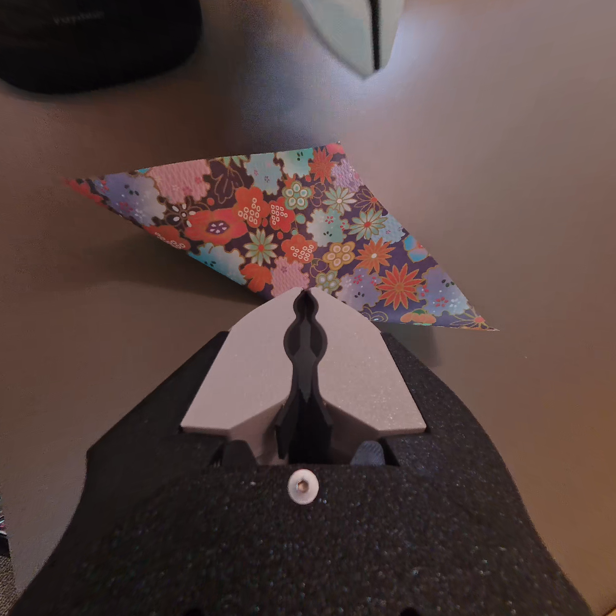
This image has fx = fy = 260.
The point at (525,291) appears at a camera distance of 0.17 m.
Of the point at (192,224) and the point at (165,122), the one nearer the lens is the point at (192,224).
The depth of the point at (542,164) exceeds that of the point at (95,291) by 0.04 m.
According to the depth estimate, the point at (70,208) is 0.14 m from the camera.
